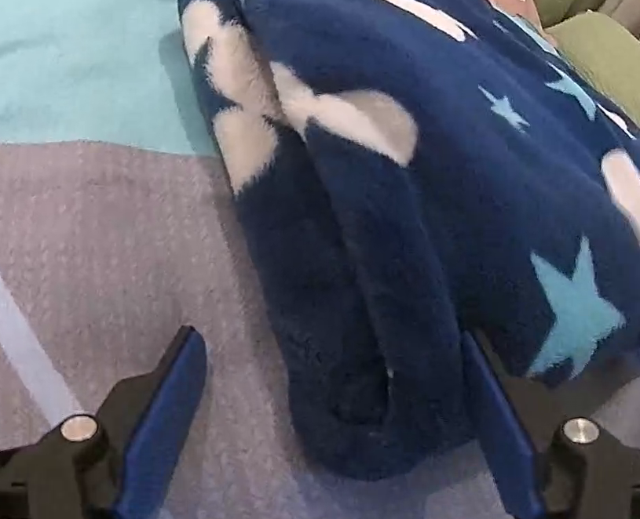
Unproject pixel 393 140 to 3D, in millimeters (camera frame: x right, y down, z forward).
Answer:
(19, -31, 124)

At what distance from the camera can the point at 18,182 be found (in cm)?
11.8

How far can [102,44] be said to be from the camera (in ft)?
0.55

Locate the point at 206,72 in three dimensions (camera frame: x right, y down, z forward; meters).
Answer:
(-0.043, -0.069, 0.168)

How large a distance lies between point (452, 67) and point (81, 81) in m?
0.14

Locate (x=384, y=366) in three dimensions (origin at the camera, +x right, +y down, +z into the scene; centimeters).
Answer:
(1.5, 2.5, 11.1)

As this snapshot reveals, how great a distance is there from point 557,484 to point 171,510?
0.253 feet

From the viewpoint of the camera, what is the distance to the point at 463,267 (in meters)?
0.12

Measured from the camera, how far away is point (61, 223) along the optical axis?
4.59 inches

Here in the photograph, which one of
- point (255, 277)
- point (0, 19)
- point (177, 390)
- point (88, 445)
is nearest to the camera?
point (88, 445)

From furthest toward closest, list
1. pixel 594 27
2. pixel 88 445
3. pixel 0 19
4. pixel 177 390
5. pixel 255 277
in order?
pixel 594 27 → pixel 0 19 → pixel 255 277 → pixel 177 390 → pixel 88 445

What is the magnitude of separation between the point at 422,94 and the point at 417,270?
5.7 cm

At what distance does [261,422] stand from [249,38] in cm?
13.1

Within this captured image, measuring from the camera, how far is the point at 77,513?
5.6 cm

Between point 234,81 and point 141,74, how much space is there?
0.04 m

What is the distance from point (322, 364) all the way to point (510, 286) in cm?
5.4

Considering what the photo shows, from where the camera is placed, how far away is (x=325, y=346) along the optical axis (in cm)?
11.8

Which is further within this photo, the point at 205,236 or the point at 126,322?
the point at 205,236

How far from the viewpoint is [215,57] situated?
0.542ft

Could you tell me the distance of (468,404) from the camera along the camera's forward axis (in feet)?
0.35

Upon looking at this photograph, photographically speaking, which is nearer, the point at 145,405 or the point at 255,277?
the point at 145,405

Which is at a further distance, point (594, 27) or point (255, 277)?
point (594, 27)

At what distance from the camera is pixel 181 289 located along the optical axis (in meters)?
0.12
